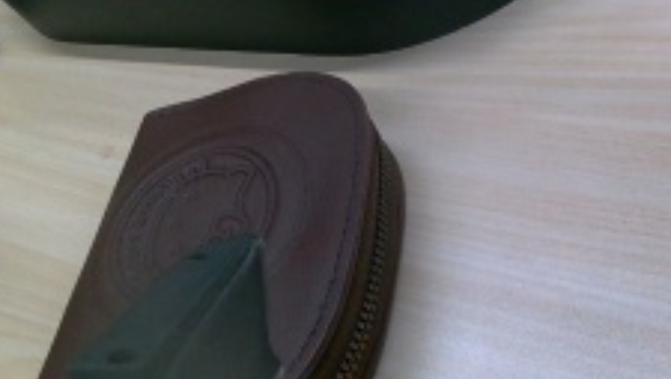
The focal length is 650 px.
Work out how far the spot at x=234, y=273 is from the camera's viewpoint. I need it in cm.

8.9 cm

Would you say the brown zipped pouch @ x=249, y=216 lies more than 25 cm from where the camera is? Write 1 for yes and 0 for no.

0

Determine whether the spot at x=46, y=37 is positioned farther from the camera than the spot at x=559, y=159. Write 1 for yes and 0 for no.

1

